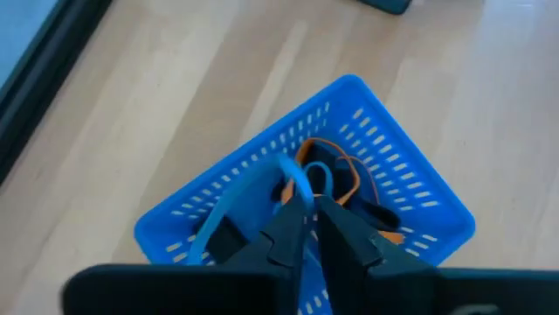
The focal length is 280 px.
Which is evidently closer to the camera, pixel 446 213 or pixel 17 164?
pixel 446 213

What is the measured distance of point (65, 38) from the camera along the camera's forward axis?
0.213 metres

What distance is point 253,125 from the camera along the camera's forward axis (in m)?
0.219

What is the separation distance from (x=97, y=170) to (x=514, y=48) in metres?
0.348

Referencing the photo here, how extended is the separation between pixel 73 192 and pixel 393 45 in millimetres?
275

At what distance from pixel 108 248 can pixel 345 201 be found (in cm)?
17.0

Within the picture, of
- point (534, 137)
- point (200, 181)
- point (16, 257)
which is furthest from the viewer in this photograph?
point (534, 137)

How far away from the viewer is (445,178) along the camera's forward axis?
214 mm

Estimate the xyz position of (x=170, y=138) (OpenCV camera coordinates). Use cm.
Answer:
(-8.5, -1.6, 21.6)

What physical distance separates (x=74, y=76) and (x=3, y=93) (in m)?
0.045

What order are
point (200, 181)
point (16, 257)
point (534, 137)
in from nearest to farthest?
point (200, 181) < point (16, 257) < point (534, 137)

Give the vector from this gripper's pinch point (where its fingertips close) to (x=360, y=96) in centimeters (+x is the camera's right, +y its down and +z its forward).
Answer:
(3.6, -5.7, 5.8)

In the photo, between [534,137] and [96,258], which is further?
[534,137]

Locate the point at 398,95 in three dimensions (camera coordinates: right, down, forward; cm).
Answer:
(9.3, -5.1, 22.5)

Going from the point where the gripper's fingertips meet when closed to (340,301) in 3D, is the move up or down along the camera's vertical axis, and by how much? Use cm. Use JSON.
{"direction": "down", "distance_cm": 1.8}

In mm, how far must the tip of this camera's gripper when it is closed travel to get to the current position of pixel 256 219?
101

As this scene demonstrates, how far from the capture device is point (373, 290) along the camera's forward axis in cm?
5.3

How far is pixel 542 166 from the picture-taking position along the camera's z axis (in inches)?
8.53

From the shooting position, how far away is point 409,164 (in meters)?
0.166

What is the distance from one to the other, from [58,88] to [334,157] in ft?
0.720

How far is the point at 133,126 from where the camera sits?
0.217 meters

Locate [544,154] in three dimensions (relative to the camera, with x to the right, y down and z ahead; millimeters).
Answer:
(205, -5, 218)

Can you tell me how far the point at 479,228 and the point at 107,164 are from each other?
0.924ft

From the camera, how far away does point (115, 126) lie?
0.216m

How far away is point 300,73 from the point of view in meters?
0.227

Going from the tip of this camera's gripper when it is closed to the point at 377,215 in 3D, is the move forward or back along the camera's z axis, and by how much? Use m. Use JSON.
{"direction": "forward", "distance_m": 0.077}
